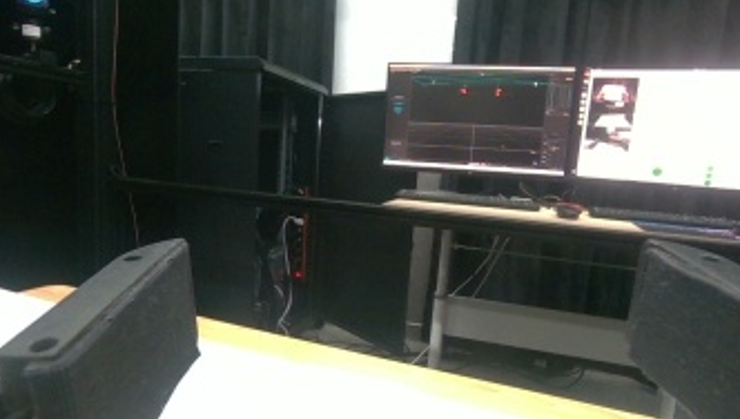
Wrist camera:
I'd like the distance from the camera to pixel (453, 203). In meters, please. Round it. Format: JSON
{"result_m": 1.56}

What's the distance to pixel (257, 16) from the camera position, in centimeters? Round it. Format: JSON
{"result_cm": 264}

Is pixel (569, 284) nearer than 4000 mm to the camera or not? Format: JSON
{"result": true}

